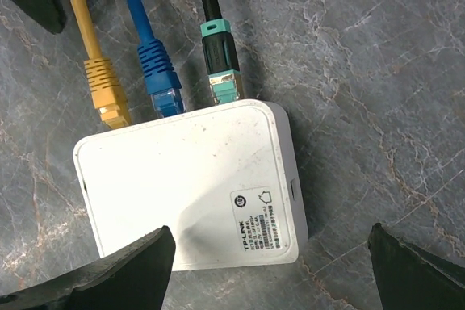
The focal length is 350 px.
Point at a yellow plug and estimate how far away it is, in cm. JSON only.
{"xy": [108, 96], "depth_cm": 16.1}
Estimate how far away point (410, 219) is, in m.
0.158
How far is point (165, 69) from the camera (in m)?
0.154
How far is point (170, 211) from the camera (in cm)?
15.9
